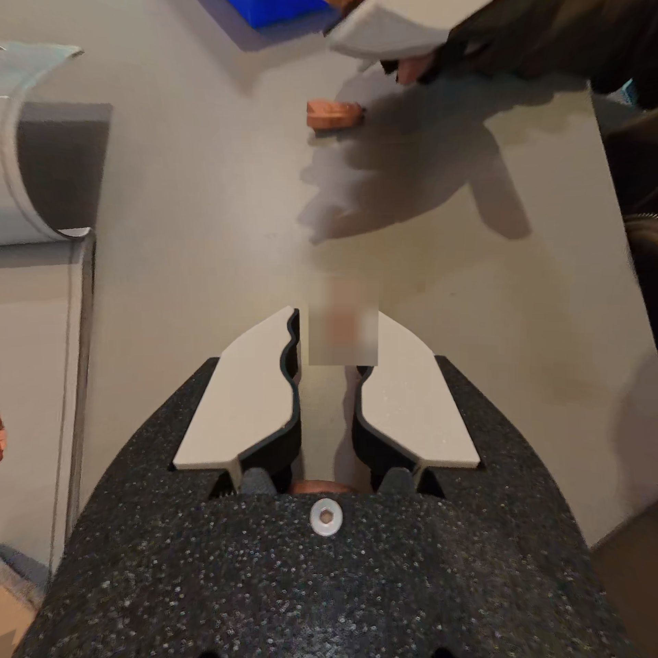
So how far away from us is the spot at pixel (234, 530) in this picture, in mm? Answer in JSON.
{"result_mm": 48}

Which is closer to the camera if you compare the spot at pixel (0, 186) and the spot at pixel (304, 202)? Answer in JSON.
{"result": "spot at pixel (0, 186)"}

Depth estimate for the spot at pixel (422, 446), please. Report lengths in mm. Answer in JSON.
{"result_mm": 65}

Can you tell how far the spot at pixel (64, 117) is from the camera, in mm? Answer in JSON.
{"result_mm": 201}

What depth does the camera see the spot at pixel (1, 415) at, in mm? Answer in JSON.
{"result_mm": 136}

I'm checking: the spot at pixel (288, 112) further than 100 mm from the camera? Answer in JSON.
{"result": true}

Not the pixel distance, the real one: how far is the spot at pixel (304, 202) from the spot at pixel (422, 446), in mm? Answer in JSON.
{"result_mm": 185}

